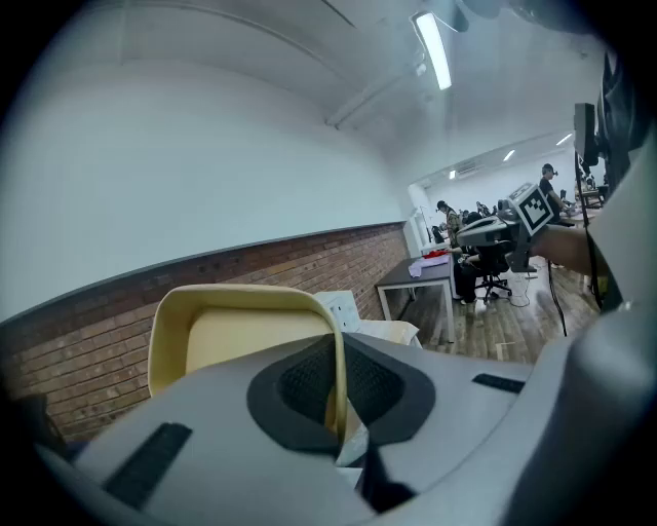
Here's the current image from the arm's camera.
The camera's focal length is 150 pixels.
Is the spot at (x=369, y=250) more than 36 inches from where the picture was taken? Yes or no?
Yes
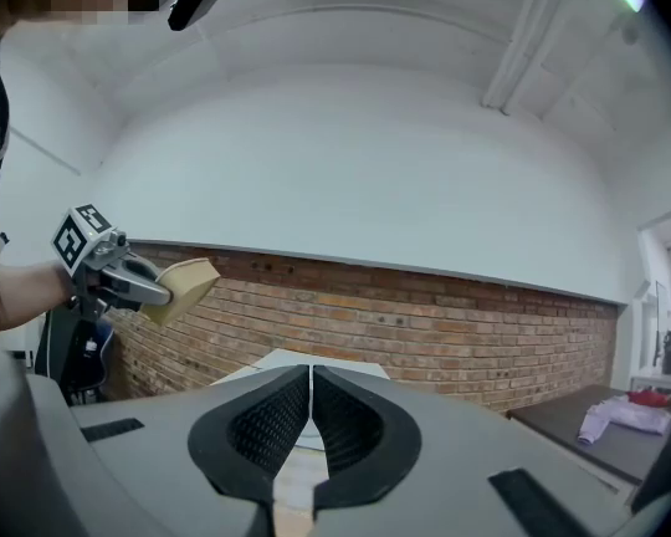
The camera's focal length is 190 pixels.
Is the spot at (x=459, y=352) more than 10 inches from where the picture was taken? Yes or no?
Yes
